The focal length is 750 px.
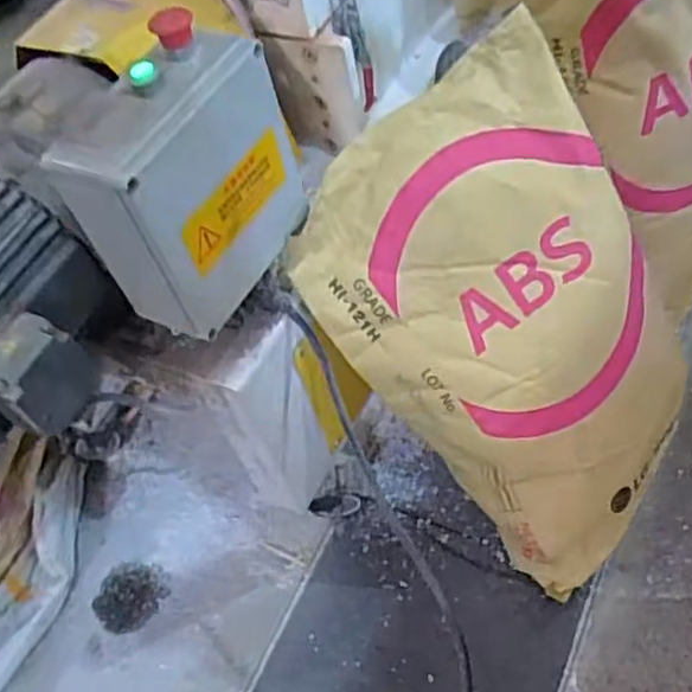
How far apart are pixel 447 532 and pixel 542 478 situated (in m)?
0.242

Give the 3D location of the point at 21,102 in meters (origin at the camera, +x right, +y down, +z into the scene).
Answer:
(-0.317, -0.231, 0.799)

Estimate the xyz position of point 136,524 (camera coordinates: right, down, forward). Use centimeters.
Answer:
(-35.1, 30.7, 125.8)

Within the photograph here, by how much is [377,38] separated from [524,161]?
11.31 inches

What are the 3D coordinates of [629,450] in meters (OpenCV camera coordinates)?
(0.389, 0.147, 1.000)

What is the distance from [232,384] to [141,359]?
0.115m

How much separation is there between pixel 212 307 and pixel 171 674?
2.097ft

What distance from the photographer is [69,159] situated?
64.4 centimetres

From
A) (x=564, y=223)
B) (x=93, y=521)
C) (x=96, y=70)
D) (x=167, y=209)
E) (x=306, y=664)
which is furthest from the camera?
(x=93, y=521)

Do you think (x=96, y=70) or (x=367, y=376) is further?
(x=367, y=376)

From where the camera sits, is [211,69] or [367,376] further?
[367,376]

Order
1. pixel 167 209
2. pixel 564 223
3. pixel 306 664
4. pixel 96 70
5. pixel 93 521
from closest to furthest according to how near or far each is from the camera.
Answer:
pixel 167 209 < pixel 96 70 < pixel 564 223 < pixel 306 664 < pixel 93 521

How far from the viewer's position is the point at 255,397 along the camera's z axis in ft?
2.883

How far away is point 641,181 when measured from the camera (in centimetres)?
111.3

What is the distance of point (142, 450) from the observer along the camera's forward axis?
4.420 ft

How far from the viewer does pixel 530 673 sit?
102.0cm

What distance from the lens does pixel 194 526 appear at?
4.035 feet

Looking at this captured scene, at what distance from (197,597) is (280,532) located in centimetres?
16.3

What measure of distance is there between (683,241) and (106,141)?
0.908 m

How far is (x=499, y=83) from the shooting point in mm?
906

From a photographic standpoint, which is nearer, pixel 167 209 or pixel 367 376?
pixel 167 209

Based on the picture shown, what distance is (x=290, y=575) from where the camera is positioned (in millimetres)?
1152

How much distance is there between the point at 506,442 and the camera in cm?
94.9
